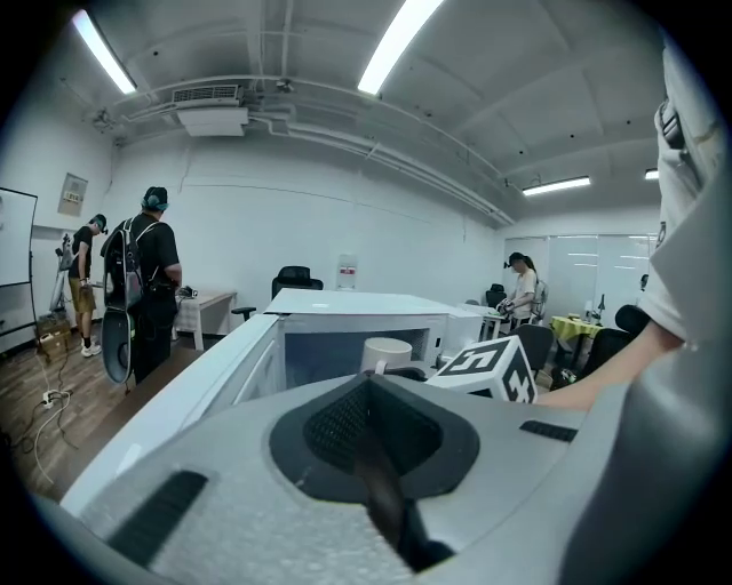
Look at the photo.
> Compute the depth of the cup in camera coordinates.
About 0.8 feet.
